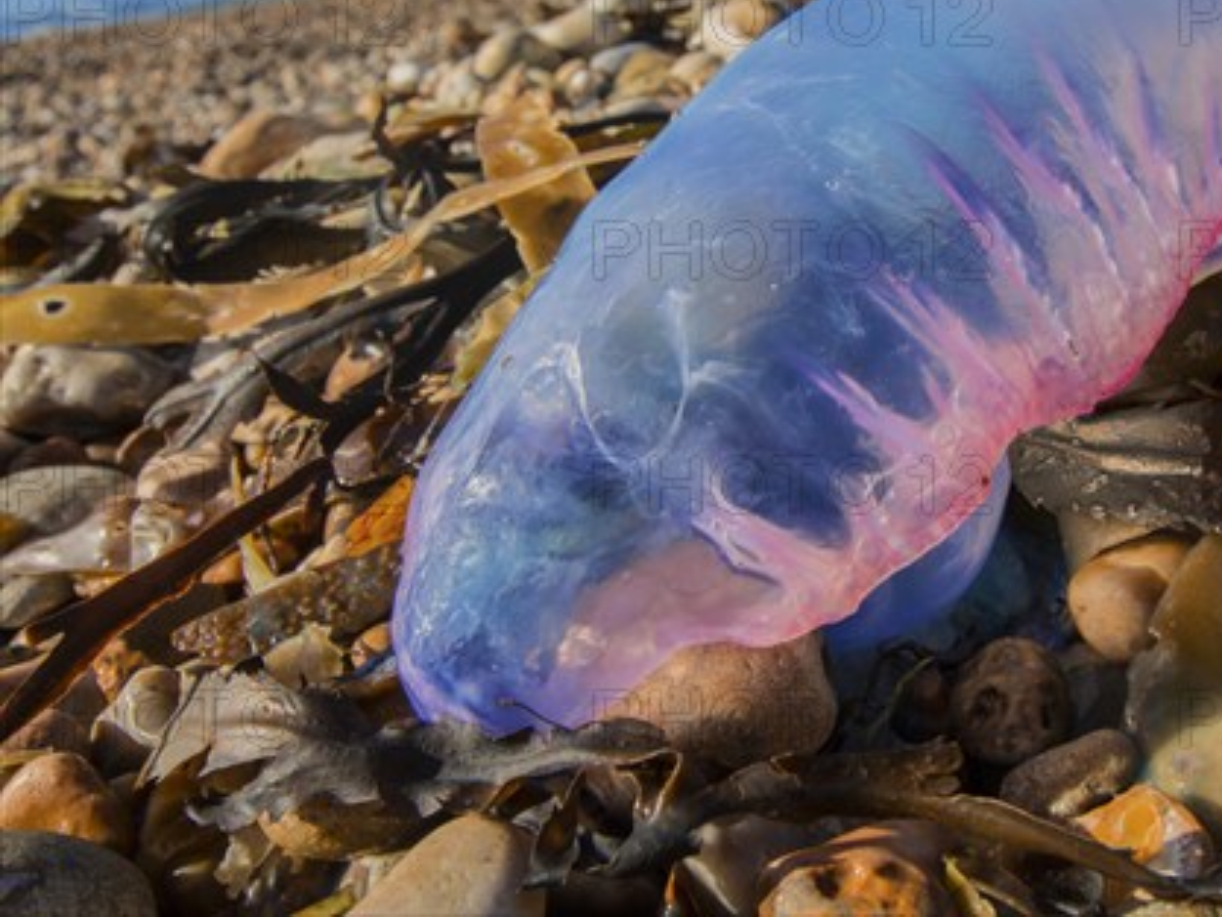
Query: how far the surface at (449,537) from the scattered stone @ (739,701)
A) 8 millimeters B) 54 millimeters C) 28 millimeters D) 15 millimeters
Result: B
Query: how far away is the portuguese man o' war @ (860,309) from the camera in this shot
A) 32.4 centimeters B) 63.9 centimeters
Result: A
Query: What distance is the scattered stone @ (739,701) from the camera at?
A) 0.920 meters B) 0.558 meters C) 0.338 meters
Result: C
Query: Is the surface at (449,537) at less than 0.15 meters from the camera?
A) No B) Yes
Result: A
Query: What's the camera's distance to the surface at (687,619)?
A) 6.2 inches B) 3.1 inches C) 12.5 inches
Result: C
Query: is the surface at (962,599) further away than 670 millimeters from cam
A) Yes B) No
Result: B
